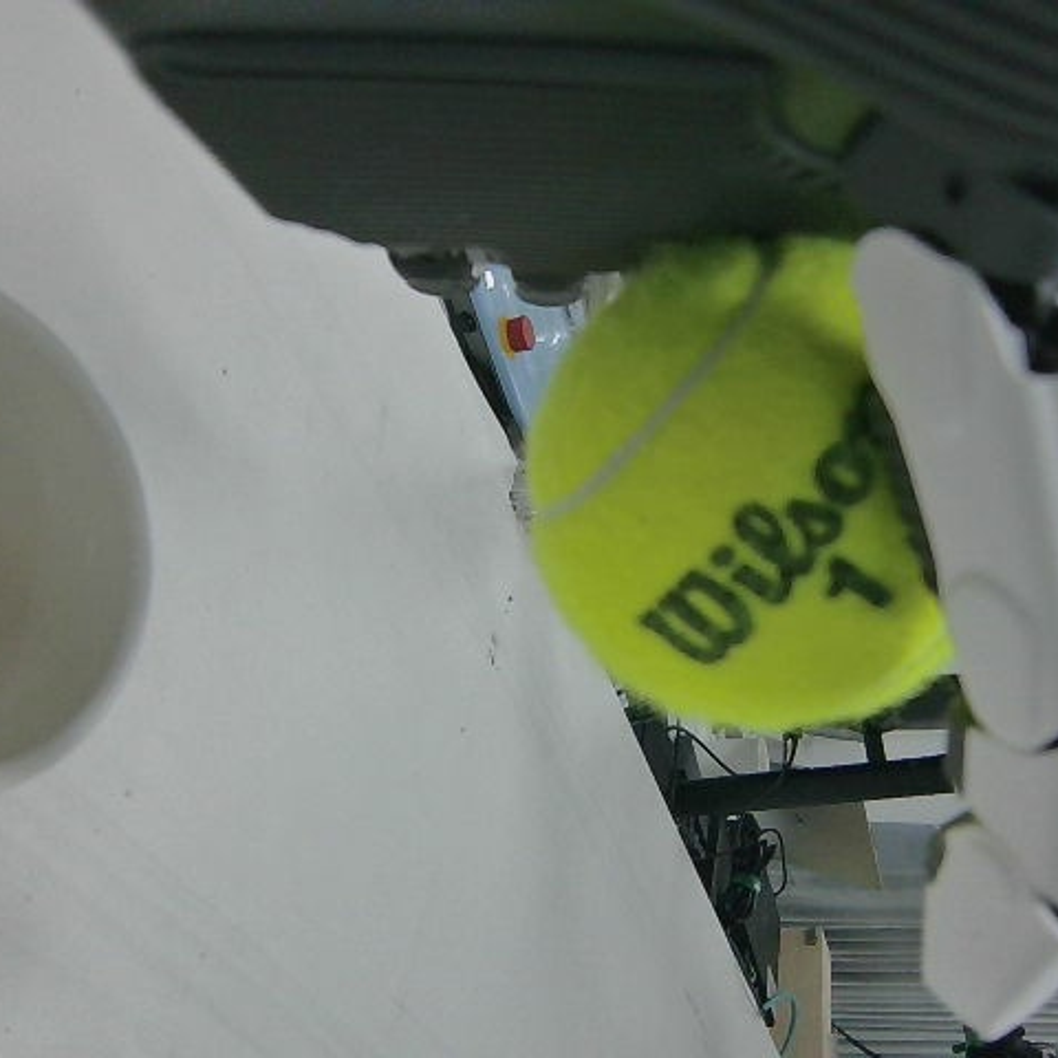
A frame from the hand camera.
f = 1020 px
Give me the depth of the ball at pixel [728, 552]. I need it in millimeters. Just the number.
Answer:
101
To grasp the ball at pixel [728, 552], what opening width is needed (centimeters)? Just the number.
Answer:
3.7
